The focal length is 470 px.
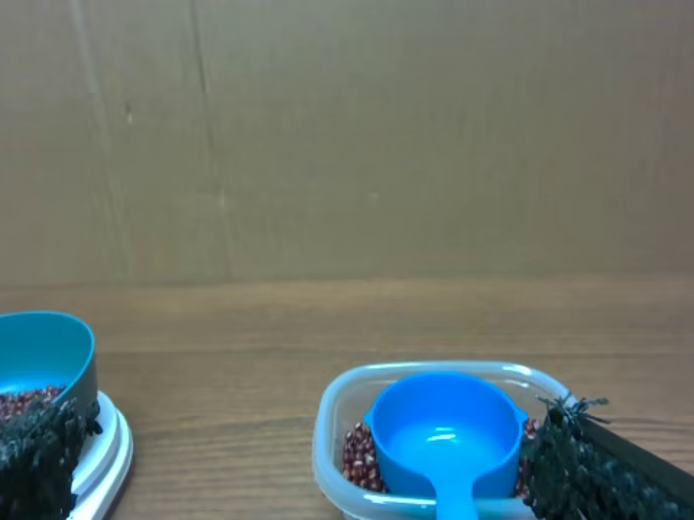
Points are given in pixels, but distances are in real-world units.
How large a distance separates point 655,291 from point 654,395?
19.6 cm

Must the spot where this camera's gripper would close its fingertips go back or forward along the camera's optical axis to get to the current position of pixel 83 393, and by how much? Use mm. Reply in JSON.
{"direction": "forward", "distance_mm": 201}

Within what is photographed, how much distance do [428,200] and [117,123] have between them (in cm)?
39.2

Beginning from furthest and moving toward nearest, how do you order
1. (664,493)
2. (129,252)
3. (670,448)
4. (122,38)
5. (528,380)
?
(129,252), (122,38), (670,448), (528,380), (664,493)

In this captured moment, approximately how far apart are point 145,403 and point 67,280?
1.090 feet

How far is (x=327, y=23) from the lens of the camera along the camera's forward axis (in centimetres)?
50.6

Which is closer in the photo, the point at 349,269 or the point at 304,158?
the point at 304,158

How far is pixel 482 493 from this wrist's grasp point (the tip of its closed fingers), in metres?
0.187

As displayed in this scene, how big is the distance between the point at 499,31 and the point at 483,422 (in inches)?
15.95

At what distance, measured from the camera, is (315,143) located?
1.831ft

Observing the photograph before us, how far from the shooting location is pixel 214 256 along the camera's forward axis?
2.038ft

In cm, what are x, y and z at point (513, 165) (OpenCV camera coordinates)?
(19.4, -11.1, 56.2)

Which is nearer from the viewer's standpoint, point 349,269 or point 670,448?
point 670,448

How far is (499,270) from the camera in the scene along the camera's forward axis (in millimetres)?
616

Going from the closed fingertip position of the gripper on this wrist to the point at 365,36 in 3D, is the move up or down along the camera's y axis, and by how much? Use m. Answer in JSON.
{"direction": "up", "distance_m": 0.277}

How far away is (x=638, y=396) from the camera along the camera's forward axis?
1.317 feet

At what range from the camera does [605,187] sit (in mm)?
569

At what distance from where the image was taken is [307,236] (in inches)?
23.85

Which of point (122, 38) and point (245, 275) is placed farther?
point (245, 275)

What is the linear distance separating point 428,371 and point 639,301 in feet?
1.129

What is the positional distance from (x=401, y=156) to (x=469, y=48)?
135 mm

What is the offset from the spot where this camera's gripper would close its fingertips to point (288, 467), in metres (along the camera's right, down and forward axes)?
(-0.037, 0.120, 0.251)

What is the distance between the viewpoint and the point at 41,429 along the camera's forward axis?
7.8cm

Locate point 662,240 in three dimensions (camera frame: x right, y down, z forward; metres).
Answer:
(0.381, -0.024, 0.593)

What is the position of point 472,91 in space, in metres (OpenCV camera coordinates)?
(0.138, -0.187, 0.530)

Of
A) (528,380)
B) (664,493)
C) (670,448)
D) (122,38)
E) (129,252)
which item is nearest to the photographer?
(664,493)

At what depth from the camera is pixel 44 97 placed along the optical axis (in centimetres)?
54.2
